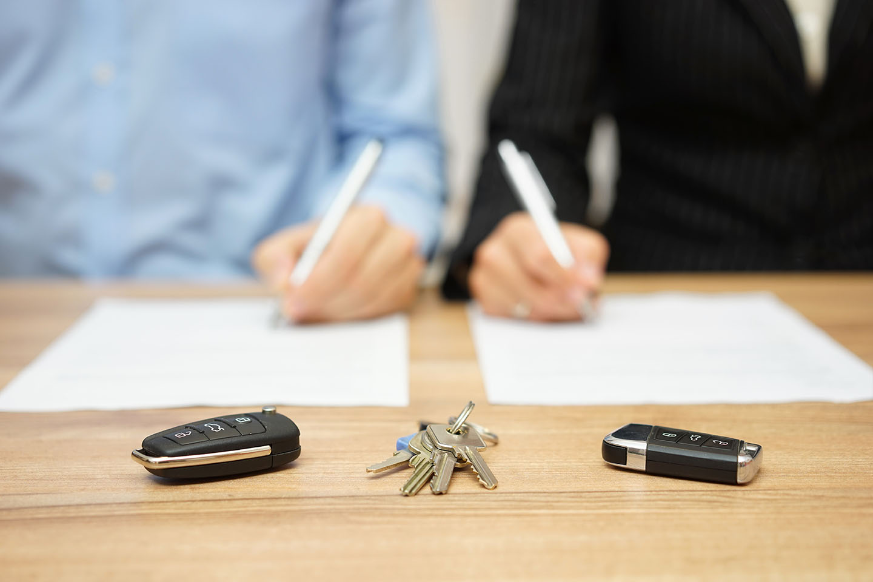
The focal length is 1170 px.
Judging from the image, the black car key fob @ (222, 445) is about 7.1 cm long.
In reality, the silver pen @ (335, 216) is 0.9 cm wide.
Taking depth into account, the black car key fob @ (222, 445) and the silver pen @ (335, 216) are 24.8 cm apart.
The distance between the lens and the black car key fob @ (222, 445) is 49.1 cm.
